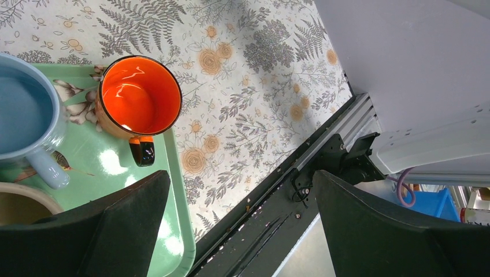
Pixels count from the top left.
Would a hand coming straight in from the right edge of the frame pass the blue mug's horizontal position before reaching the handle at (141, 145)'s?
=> no
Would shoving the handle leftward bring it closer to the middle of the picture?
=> no
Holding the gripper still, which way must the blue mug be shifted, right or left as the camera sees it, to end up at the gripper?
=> right
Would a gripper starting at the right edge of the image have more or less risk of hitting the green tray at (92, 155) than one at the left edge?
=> less
